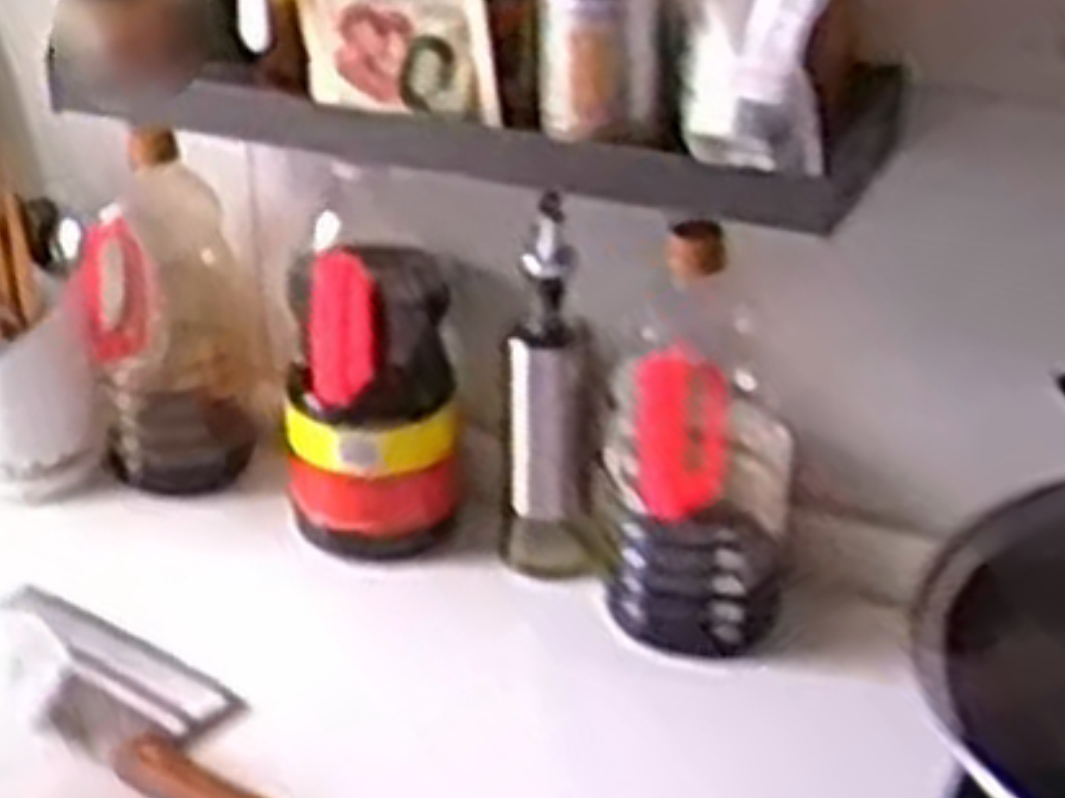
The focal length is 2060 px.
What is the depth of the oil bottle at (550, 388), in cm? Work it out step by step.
Endpoints: (552, 195), (547, 580)
Actual size ≈ 23.9 cm
Size in pixels = √((552 − 547)² + (580 − 195)²) = 385 px
Depth = focal length × actual size / size in pixels = 2060 × 23.9 / 385 = 127.9 cm
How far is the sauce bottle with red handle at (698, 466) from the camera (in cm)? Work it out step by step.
Endpoints: (696, 220), (696, 660)
Actual size ≈ 25.7 cm
Size in pixels = 660 − 220 = 440 px
Depth = focal length × actual size / size in pixels = 2060 × 25.7 / 440 = 120.3 cm
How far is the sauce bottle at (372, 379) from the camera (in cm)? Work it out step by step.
Endpoints: (372, 245), (370, 560)
Actual size ≈ 20.3 cm
Size in pixels = √((372 − 370)² + (560 − 245)²) = 315 px
Depth = focal length × actual size / size in pixels = 2060 × 20.3 / 315 = 132.8 cm
